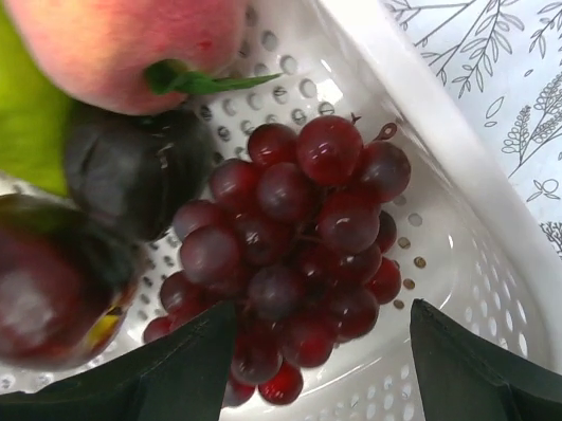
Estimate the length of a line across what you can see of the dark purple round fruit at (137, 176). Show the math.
True size: about 4.7 cm
Endpoints: (135, 240), (140, 117)
Apparent size = sqrt((140 - 135)^2 + (240 - 117)^2) = 123 px
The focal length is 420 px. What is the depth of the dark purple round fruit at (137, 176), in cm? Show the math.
Distance = focal length * true size / apparent size = 420 * 4.7 / 123 = 16.0 cm
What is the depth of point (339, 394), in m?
0.223
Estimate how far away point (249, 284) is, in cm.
15.2
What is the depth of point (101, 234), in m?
0.189
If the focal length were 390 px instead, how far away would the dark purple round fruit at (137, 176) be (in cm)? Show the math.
Distance = focal length * true size / apparent size = 390 * 4.7 / 123 = 14.9 cm
